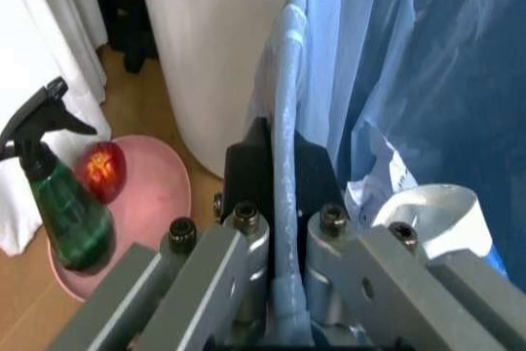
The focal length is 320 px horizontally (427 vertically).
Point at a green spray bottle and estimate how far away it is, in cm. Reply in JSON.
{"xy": [77, 222], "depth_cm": 39.1}
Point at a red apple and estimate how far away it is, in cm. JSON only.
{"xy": [101, 166], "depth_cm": 44.1}
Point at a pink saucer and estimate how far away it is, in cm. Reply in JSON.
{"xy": [155, 197], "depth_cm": 49.5}
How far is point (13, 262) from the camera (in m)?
0.458
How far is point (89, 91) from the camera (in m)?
0.466
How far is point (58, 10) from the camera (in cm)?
44.1
